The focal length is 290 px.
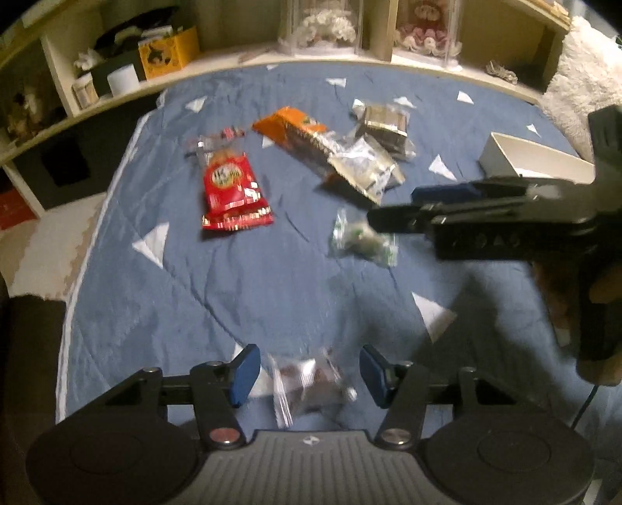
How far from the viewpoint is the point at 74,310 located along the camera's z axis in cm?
19.9

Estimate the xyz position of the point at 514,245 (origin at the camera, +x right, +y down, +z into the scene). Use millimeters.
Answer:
(89, -17, 103)

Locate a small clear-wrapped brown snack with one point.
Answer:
(306, 384)

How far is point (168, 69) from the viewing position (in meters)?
0.446

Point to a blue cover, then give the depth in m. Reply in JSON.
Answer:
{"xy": [241, 295], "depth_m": 0.214}

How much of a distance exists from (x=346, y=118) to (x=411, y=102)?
0.140 metres

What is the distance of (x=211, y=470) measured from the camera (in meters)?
0.048

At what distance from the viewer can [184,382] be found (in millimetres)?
90

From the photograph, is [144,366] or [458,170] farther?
[458,170]

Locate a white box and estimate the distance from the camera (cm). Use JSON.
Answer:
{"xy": [533, 159], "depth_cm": 31.2}

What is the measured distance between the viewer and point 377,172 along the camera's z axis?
25.8cm

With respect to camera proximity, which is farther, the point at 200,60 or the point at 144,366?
the point at 200,60

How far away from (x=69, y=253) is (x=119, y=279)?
559mm

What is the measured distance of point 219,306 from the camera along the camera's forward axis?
0.208 m

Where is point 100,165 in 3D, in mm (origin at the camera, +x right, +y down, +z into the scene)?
(-550, -309, 569)

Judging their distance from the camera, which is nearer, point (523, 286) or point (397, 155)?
point (523, 286)

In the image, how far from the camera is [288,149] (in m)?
0.298

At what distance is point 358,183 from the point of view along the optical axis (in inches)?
10.06

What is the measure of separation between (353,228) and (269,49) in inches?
22.10

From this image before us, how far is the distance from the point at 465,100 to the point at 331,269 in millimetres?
465
